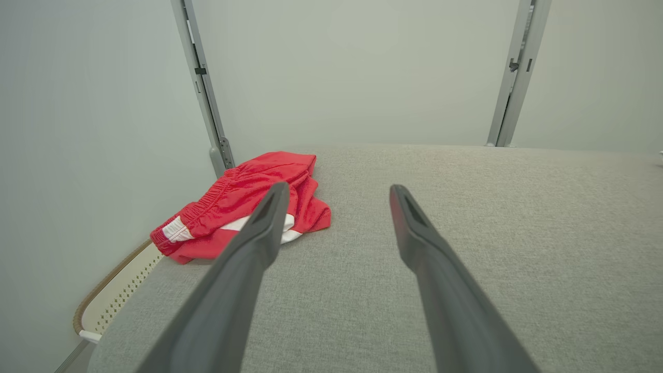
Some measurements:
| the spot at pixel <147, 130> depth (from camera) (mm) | 630 |
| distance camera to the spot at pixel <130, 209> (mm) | 588 |
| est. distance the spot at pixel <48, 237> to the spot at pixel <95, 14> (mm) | 446 |
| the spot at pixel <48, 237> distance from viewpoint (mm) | 425 |
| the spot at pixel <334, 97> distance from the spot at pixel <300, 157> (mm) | 507 |
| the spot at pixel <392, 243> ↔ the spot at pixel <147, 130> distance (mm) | 665 |
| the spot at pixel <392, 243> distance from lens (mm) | 283 |
